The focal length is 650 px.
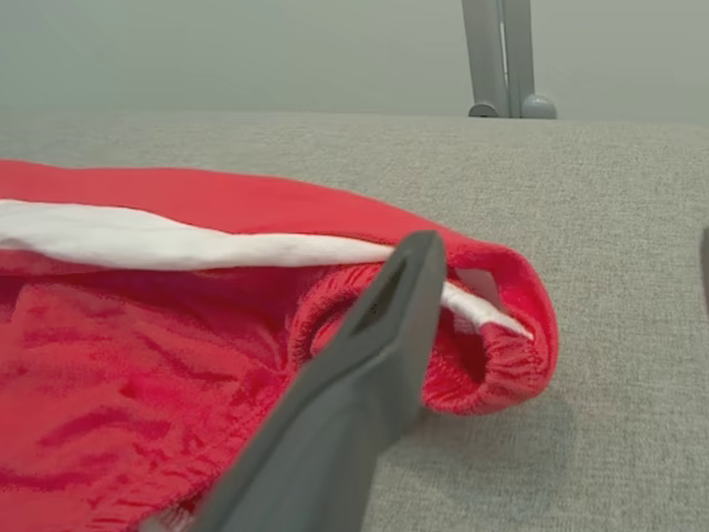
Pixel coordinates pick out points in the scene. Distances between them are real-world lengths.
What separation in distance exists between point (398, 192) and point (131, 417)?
0.165m

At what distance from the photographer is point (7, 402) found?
0.248 metres

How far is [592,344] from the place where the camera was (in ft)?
0.767

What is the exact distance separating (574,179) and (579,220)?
0.042 meters

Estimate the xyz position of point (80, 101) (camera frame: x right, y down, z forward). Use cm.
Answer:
(-34.4, -21.6, 94.4)

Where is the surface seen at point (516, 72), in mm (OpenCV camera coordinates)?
(178, -218, 705)

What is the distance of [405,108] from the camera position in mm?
771

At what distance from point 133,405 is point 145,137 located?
0.893 feet

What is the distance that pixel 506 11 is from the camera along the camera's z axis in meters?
0.662

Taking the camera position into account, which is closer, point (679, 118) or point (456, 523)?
point (456, 523)

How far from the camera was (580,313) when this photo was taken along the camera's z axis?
0.808 ft

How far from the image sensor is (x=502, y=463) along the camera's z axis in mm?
208

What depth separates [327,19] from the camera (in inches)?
28.98

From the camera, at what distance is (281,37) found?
772 millimetres

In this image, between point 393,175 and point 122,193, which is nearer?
point 122,193

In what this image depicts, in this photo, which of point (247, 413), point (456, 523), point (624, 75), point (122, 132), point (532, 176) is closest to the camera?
point (456, 523)

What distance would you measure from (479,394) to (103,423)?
0.411 ft

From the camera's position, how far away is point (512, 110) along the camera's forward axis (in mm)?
736

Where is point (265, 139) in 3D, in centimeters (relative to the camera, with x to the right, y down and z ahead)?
(-5.3, -8.0, 43.2)

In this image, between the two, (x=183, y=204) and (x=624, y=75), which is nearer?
(x=183, y=204)

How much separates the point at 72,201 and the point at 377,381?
219 mm

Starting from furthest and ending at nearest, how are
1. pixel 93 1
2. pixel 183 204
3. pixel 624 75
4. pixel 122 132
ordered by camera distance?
pixel 93 1 > pixel 624 75 > pixel 122 132 > pixel 183 204

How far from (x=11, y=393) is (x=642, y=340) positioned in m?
0.213
